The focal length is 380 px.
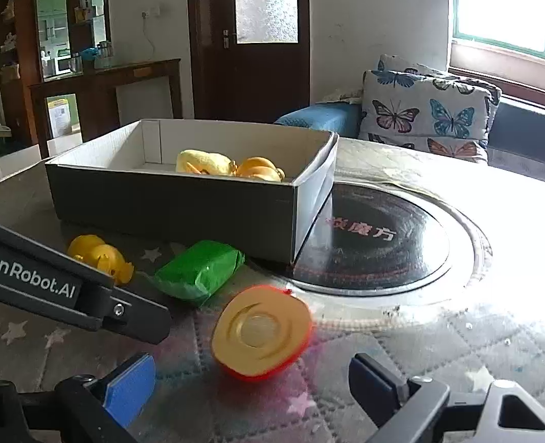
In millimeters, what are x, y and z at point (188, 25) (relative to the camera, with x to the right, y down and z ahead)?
(-552, -1374, 2351)

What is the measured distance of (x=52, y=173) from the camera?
0.359m

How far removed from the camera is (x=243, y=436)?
0.171 metres

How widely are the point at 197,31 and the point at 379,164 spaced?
2.264m

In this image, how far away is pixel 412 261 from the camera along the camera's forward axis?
327 millimetres

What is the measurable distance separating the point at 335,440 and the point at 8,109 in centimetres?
494.0

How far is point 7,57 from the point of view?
11.366 ft

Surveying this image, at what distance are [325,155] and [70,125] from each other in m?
4.069

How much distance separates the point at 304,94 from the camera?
2206mm

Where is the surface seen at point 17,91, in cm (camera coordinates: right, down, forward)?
(-289.5, -161.3, 350.0)

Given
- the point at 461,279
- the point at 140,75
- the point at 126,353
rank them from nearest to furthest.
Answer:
the point at 126,353 → the point at 461,279 → the point at 140,75

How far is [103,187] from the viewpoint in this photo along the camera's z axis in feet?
1.110

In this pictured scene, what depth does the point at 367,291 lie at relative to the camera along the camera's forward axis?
11.36 inches

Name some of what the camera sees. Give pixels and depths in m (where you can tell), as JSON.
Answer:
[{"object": "green packet", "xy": [198, 271], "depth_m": 0.253}, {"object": "round glass hob", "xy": [380, 240]}, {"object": "dark cardboard box", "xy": [175, 215], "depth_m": 0.327}, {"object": "yellow plastic duck", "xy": [101, 261]}]

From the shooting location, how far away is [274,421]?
7.07 inches

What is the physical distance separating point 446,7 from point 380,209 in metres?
1.858

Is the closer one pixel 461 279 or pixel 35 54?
pixel 461 279

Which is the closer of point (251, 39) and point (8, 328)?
point (8, 328)
